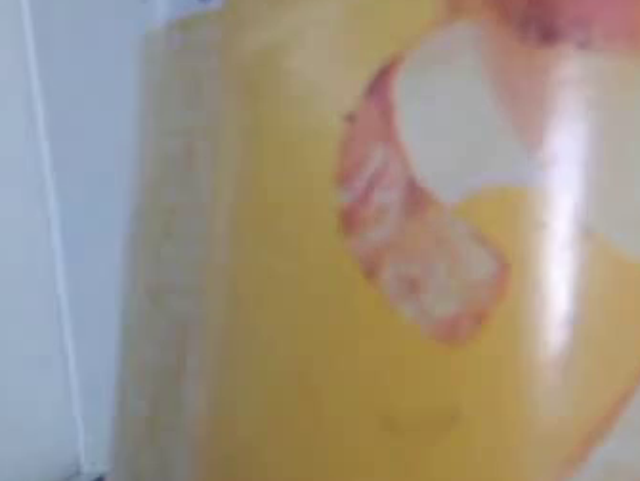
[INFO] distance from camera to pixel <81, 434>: 75.7 cm
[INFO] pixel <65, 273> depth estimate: 73.0 cm
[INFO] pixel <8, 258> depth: 67.1 cm
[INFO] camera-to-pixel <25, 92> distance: 67.1 cm
